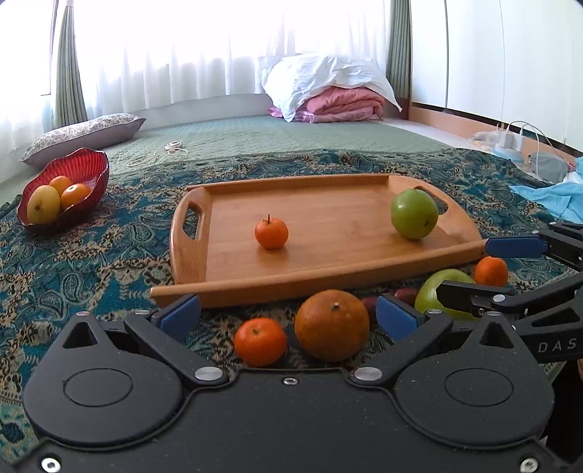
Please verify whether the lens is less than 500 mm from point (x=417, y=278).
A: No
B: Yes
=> B
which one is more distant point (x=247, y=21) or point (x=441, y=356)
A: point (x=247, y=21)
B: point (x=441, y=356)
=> A
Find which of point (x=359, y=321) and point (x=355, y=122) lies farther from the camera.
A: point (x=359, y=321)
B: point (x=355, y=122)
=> B
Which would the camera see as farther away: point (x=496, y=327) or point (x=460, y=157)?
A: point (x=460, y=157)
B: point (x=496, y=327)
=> A
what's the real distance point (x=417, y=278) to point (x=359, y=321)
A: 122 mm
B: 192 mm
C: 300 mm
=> A
